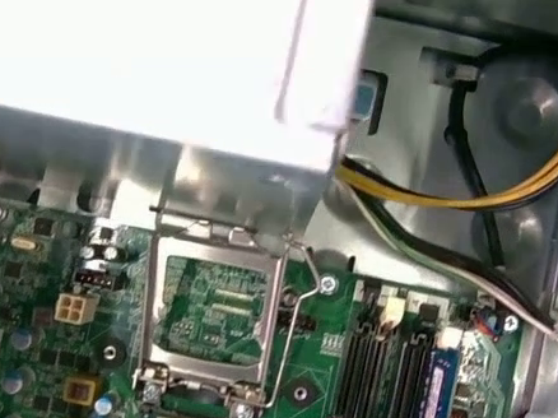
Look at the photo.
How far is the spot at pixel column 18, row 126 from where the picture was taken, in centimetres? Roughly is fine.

Around 7 centimetres

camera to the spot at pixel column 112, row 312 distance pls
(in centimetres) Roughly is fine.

Around 20 centimetres

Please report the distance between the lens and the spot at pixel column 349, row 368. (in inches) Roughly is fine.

Around 7 inches

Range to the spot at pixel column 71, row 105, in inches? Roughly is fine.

Around 2 inches

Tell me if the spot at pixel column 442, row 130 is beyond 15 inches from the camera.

Nope

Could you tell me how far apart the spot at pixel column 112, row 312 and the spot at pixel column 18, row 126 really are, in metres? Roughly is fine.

Around 0.14 metres

